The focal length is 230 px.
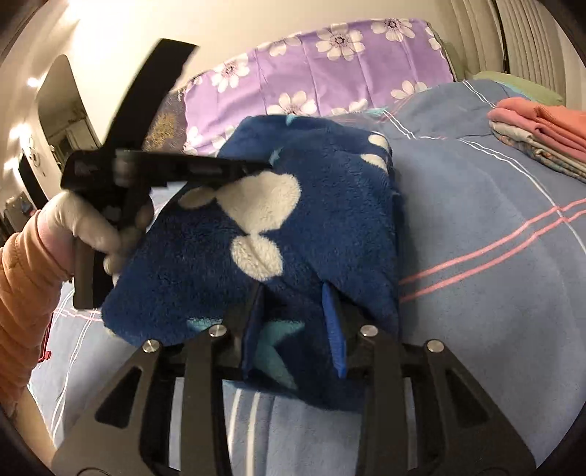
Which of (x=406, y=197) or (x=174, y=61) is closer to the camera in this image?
(x=174, y=61)

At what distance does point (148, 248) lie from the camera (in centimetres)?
11.7

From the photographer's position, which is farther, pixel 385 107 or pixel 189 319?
pixel 385 107

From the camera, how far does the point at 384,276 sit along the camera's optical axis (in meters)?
0.104

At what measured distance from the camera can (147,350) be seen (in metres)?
0.062

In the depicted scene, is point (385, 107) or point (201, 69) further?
point (201, 69)

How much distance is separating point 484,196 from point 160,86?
0.903 feet

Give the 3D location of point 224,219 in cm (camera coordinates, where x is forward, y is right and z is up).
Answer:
(13.0, -4.1, 0.8)

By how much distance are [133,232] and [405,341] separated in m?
0.195

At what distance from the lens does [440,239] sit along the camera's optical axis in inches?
6.10

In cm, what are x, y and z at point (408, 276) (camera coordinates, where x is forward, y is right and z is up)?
(14.8, 8.4, -3.2)

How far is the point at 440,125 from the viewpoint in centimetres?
43.5

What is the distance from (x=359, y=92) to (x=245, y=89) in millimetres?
543

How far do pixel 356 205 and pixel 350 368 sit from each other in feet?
0.289

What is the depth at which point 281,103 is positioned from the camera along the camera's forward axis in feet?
3.021

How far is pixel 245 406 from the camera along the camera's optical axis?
0.108 meters

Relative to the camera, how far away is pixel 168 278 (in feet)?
0.358
